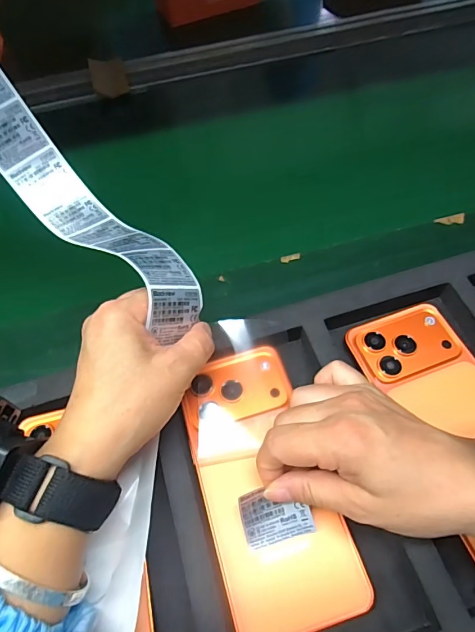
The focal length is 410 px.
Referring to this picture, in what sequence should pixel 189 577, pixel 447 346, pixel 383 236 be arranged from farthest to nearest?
pixel 383 236
pixel 447 346
pixel 189 577

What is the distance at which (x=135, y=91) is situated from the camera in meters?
0.658

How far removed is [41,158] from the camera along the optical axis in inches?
12.31

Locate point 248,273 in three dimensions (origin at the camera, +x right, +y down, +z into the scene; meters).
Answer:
(0.011, -0.046, 0.437)

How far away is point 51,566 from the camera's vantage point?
0.603ft

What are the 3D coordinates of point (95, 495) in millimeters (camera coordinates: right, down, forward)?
(-69, 87, 199)

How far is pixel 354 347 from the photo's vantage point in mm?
296

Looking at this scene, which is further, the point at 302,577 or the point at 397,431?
the point at 302,577

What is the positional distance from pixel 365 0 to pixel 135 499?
1031 mm

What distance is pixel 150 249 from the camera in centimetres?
26.6

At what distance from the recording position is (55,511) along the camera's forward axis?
18.3 centimetres

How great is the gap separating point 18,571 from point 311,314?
221 mm

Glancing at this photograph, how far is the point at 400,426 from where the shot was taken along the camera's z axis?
0.700 ft

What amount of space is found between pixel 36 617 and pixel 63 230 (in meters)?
0.237

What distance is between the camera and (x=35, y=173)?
1.029 feet

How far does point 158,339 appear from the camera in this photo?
0.243m

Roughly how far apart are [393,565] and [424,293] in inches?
7.51

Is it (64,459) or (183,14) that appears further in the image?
(183,14)

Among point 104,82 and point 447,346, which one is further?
point 104,82

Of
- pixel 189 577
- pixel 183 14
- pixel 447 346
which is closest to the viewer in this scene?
pixel 189 577

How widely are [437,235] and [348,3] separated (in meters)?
0.705

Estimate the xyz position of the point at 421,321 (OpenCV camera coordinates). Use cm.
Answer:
(13.5, 0.4, 30.4)

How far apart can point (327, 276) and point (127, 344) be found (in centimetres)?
26.3
